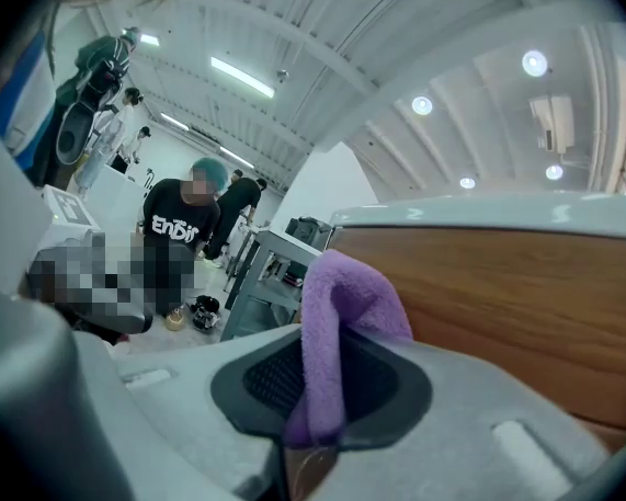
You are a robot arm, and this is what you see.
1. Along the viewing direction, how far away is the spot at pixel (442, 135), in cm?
It's roughly 378.9 cm from the lens.
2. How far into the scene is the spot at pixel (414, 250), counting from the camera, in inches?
It's roughly 3.9 in from the lens.
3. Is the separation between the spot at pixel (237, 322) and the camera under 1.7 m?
yes
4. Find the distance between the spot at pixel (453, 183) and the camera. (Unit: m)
I'd estimate 5.122 m.
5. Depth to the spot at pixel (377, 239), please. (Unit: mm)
Maybe 135 mm.
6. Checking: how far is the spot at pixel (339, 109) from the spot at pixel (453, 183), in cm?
roughly 623.4 cm
